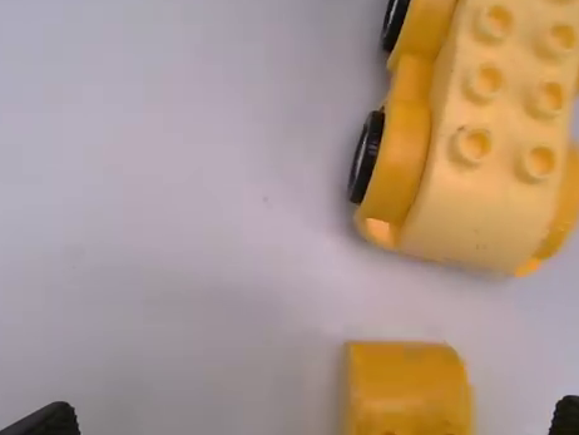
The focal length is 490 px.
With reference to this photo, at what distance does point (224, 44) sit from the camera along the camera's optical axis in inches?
6.19

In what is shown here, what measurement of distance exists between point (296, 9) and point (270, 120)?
0.124 ft

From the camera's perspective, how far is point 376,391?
0.12 metres

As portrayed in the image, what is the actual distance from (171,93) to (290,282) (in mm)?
68

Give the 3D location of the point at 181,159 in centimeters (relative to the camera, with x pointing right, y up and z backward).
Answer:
(-3.3, 1.7, -15.1)

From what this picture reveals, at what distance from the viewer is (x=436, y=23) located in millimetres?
130

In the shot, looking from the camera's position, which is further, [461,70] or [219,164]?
[219,164]

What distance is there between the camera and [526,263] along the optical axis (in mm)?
125

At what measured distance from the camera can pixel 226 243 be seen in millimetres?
147

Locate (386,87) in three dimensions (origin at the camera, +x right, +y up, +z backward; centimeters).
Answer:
(3.1, 4.1, -15.7)

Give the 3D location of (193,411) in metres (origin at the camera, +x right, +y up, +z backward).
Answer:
(-0.028, -0.056, -0.139)

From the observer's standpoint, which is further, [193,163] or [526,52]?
[193,163]

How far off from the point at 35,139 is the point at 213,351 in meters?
0.08

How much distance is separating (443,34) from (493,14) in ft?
0.05

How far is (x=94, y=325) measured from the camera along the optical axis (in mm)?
142

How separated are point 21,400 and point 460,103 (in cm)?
14.2

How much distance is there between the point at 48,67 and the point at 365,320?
0.402 ft

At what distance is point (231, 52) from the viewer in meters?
0.16

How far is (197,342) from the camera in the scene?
0.466ft

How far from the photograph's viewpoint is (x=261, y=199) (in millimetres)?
150

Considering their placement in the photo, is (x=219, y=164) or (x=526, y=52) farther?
(x=219, y=164)
